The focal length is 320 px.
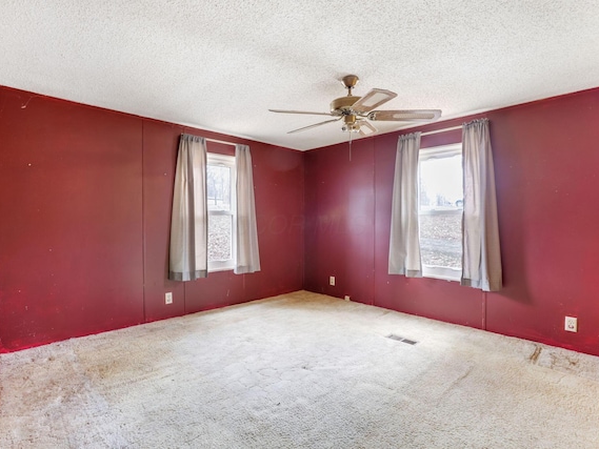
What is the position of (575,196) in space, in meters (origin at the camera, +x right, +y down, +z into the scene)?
(2.45, -0.25, 2.83)

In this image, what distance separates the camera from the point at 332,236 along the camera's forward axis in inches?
191

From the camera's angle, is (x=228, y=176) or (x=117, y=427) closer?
(x=117, y=427)

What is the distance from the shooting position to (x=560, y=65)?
2.37m

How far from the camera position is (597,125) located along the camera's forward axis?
2720 millimetres

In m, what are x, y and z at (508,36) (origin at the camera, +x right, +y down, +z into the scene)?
(1.31, -1.18, 2.00)

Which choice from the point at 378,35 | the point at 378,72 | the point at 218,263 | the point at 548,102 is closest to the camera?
the point at 378,35

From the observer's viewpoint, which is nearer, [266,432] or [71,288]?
[266,432]

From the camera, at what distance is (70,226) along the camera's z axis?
3.07 metres

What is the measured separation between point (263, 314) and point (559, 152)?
3449 millimetres

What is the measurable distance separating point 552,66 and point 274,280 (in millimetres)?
3922

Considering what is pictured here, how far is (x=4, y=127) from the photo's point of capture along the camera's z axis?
8.99 feet

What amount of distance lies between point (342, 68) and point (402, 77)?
1.76 ft

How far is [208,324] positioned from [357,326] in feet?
5.37

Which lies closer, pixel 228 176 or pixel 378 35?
pixel 378 35

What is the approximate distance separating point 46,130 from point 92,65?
3.37 ft

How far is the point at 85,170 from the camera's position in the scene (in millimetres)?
3162

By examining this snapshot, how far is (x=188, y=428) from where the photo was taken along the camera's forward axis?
179cm

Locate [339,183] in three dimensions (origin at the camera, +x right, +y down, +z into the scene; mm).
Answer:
(598, -611, 4751)

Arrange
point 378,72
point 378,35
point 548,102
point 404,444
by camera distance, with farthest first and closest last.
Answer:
point 548,102 > point 378,72 > point 378,35 > point 404,444

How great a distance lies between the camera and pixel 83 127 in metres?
3.15

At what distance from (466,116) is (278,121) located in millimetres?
2079

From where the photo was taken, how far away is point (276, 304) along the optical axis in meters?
4.38
